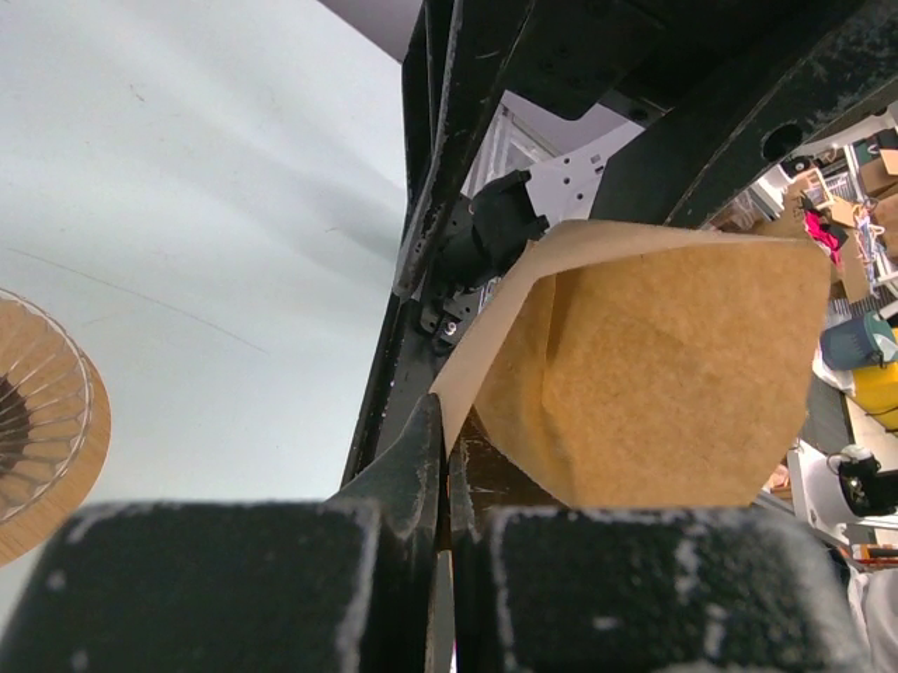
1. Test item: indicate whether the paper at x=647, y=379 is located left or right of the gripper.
right
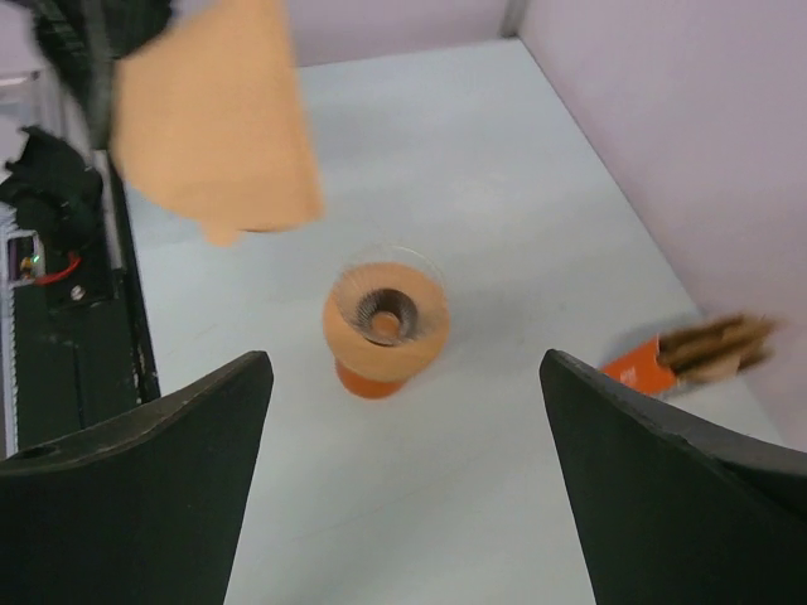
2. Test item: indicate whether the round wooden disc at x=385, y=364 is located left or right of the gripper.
left
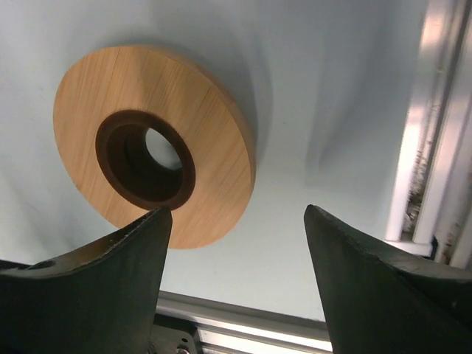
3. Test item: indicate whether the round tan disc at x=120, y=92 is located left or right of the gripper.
left
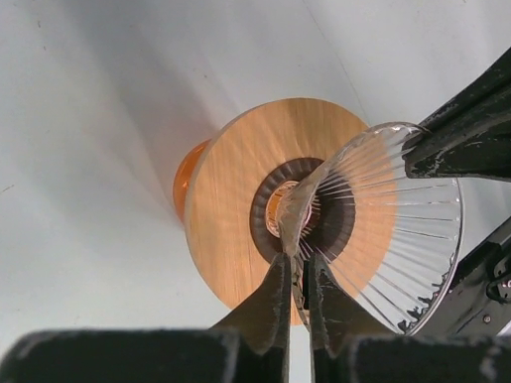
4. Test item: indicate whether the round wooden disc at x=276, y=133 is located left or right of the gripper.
left
